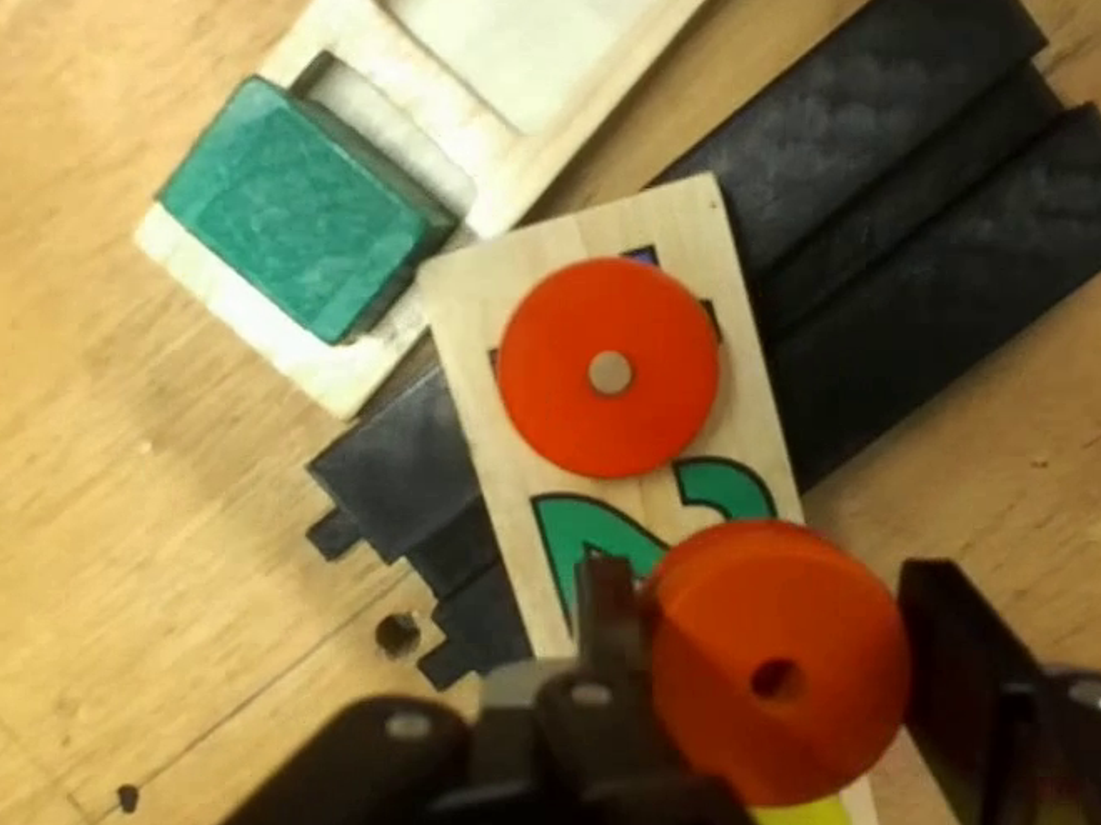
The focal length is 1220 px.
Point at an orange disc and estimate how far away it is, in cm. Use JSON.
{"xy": [779, 612], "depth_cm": 15.5}
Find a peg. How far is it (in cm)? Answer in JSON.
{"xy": [613, 370], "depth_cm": 20.3}
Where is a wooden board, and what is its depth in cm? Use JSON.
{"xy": [749, 420], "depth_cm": 21.3}
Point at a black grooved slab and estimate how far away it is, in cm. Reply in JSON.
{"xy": [965, 270], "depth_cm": 22.1}
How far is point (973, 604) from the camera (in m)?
0.150
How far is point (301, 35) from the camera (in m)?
0.224
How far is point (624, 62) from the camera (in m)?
0.222
